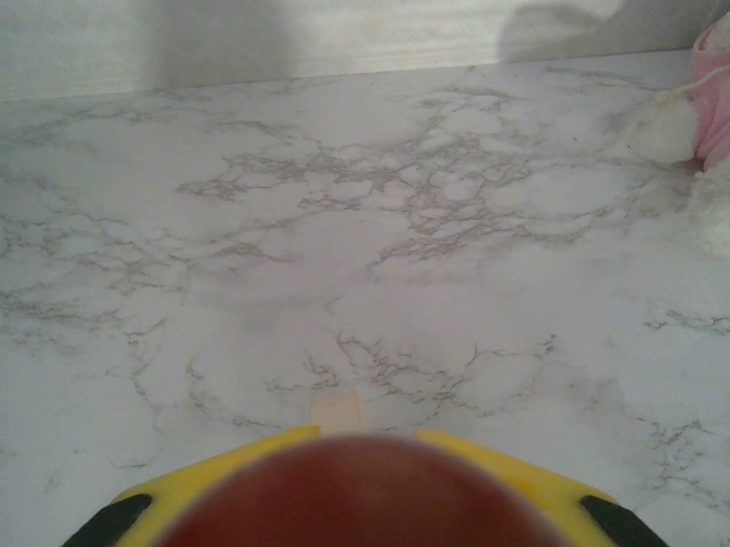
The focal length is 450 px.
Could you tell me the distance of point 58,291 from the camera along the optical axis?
1.123ft

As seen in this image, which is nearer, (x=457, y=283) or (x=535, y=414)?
(x=535, y=414)

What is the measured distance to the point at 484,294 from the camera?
1.065 feet

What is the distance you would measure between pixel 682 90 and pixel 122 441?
0.499 metres

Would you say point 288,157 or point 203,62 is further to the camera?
point 203,62

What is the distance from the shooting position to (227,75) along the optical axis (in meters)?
0.493

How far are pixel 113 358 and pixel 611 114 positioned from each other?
1.605 ft

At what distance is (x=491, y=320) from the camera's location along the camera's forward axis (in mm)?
312

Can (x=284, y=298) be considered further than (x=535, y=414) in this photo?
Yes

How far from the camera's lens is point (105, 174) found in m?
0.419

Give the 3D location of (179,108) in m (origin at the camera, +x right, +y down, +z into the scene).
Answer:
(-0.198, -0.181, 0.478)

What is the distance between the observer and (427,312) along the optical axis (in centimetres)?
31.8

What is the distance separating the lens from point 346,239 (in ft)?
1.182

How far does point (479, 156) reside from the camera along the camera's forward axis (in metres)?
0.412

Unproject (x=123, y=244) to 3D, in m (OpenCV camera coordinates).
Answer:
(-0.199, -0.027, 0.368)

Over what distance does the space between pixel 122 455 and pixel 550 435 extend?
0.257 meters

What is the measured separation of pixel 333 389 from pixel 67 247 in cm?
25.8

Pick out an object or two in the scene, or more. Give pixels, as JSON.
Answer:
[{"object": "blurred red-brown handle", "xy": [365, 490]}]
